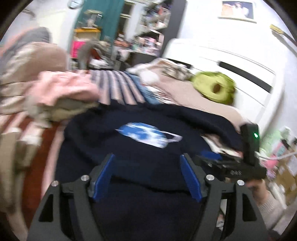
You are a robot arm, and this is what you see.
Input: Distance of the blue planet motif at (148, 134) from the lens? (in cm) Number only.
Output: 37.4
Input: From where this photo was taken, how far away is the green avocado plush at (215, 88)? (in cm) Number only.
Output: 67.4
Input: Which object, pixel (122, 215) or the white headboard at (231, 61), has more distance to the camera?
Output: white headboard at (231, 61)
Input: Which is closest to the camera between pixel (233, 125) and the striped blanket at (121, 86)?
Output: pixel (233, 125)
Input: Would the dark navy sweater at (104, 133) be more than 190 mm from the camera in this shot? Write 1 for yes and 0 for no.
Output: 1
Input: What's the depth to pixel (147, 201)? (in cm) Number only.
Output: 18.4
